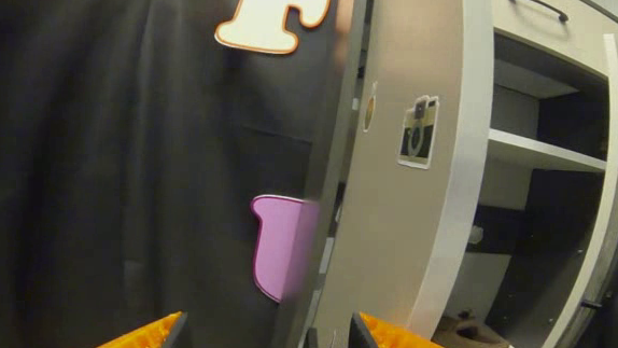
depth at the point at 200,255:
28.2in
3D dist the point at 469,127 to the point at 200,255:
26.8in
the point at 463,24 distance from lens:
6.4in
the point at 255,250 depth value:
28.9in
